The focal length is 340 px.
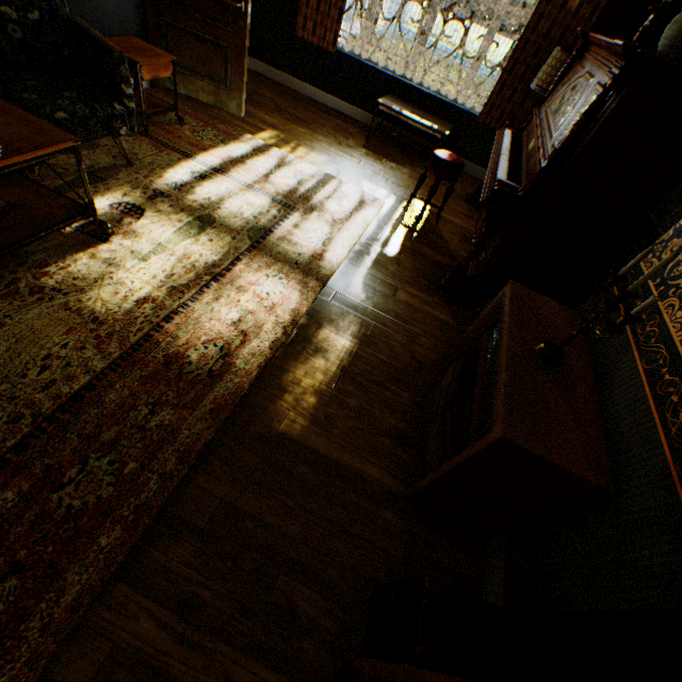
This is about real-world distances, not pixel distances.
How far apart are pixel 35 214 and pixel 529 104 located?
601cm

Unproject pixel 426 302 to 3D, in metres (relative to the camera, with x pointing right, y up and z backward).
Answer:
(0.83, 0.37, -3.28)

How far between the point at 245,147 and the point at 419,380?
11.5ft

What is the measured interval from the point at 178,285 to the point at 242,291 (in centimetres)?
45

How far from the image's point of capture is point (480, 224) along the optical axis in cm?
454

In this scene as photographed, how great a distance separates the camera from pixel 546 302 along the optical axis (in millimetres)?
2127

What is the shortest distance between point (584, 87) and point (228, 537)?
427 centimetres

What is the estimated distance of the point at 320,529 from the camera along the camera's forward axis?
1.80 metres

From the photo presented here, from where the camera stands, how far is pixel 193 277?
2590 mm

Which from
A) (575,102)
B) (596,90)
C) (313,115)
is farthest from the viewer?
(313,115)

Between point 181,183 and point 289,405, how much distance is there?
2.52 meters

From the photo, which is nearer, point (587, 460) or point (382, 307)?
point (587, 460)

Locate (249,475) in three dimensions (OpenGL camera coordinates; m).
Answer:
(-0.50, -0.74, -1.87)

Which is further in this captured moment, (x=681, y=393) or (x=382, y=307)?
(x=382, y=307)

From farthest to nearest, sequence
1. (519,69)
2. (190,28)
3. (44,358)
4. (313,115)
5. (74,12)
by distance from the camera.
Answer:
(313,115), (519,69), (190,28), (74,12), (44,358)

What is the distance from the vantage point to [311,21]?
5.22 metres

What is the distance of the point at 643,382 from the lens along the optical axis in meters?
1.53

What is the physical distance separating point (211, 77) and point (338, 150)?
1.84 meters

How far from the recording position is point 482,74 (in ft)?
51.1

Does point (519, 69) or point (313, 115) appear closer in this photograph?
point (519, 69)

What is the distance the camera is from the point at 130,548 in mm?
1516

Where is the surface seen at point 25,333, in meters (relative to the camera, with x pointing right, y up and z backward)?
(-1.82, 0.05, -1.96)

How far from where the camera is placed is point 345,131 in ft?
17.9
